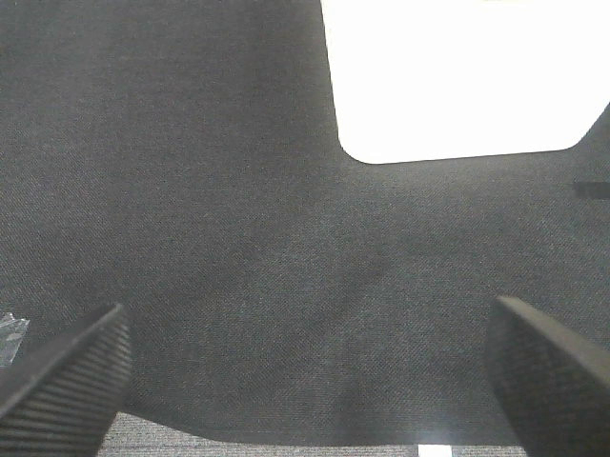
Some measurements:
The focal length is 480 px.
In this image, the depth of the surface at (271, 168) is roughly 42.6 centimeters.
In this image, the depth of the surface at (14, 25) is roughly 54.4 centimeters.
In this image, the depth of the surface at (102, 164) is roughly 43.3 centimeters.
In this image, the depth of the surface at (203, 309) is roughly 35.6 centimeters.
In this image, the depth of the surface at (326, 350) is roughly 33.8 centimeters.
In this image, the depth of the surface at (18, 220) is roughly 40.3 centimeters.
